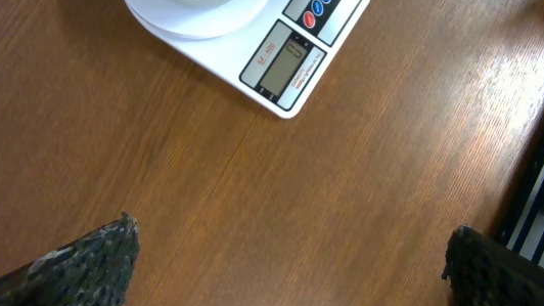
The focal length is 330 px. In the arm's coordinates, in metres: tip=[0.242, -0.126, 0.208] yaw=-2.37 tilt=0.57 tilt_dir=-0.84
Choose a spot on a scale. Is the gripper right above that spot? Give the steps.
Scale: pixel (264, 40)
Going straight down, the gripper lands at: (290, 186)
Offset right in the picture: about -0.025 m
Offset up in the picture: about 0.133 m
Picture right, in the arm's axes = (cos(yaw), sin(yaw)) = (cos(-2.37), sin(-2.37)) = (-0.717, -0.697)
Picture up, in the arm's axes = (-sin(yaw), cos(yaw)) = (0.697, -0.717)
Move = offset right * picture right + offset up * picture up = -0.025 * (-0.717, -0.697) + 0.133 * (0.697, -0.717) = (0.111, -0.078) m
Target = tip + move = (0.242, -0.126) + (0.111, -0.078) = (0.353, -0.204) m
Length of the move = sqrt(0.111^2 + (-0.078)^2) = 0.136 m
Lined up (within 0.02 m)? 0.136 >= 0.02, so no
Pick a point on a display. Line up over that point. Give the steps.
Display: pixel (291, 55)
Going straight down, the gripper lands at: (290, 186)
Offset right in the picture: about 0.000 m
Offset up in the picture: about 0.120 m
Picture right, in the arm's axes = (cos(yaw), sin(yaw)) = (cos(-2.37), sin(-2.37)) = (-0.717, -0.697)
Picture up, in the arm's axes = (-sin(yaw), cos(yaw)) = (0.697, -0.717)
Move = offset right * picture right + offset up * picture up = 0.000 * (-0.717, -0.697) + 0.120 * (0.697, -0.717) = (0.084, -0.086) m
Target = tip + move = (0.242, -0.126) + (0.084, -0.086) = (0.326, -0.212) m
Length of the move = sqrt(0.084^2 + (-0.086)^2) = 0.120 m
Lined up before moving (within 0.02 m)? 0.120 >= 0.02, so no
